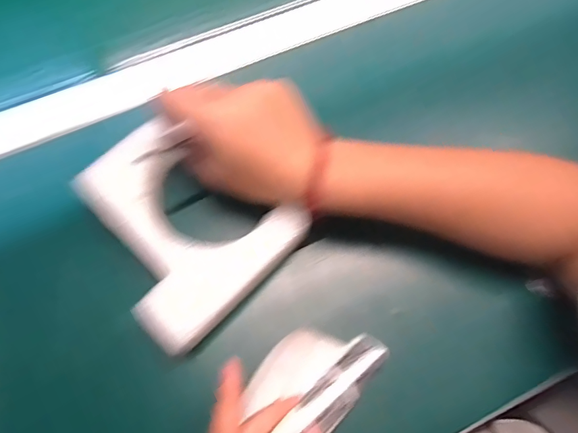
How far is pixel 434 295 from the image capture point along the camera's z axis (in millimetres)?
371

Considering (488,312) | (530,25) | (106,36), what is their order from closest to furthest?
(488,312), (530,25), (106,36)

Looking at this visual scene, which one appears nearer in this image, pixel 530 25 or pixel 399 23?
pixel 530 25

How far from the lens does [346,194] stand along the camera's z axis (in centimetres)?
29.5

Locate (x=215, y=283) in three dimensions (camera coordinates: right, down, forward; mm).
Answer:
(-52, 48, 305)

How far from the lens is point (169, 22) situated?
1.26m

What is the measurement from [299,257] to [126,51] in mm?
1150

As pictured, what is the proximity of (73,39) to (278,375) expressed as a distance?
47.66 inches

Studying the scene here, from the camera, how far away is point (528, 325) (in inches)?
13.18

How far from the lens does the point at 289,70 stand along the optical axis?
0.77m

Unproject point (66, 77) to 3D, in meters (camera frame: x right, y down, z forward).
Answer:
(-0.624, -0.389, 1.206)

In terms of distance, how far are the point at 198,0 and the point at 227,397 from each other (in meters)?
1.27

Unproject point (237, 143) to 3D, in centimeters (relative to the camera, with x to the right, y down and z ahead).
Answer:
(-3.4, -5.0, 29.0)

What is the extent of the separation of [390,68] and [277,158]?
0.50 meters

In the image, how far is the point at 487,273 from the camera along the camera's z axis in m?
0.35

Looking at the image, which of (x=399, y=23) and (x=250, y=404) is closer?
(x=250, y=404)

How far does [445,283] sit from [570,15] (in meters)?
0.40

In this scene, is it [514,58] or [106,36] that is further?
[106,36]

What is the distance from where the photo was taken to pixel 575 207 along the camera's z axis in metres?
0.28

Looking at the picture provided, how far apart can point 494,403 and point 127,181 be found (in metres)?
0.33

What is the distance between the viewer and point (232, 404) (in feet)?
0.82

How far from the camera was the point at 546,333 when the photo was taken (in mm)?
329

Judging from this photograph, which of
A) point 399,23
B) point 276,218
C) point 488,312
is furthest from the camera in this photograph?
point 399,23
